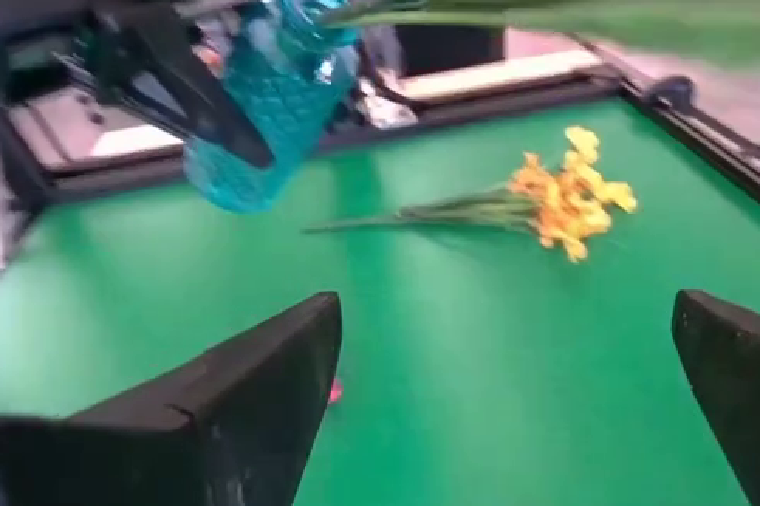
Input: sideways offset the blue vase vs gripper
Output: 0.079 metres to the left
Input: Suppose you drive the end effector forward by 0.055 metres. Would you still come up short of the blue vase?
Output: Yep
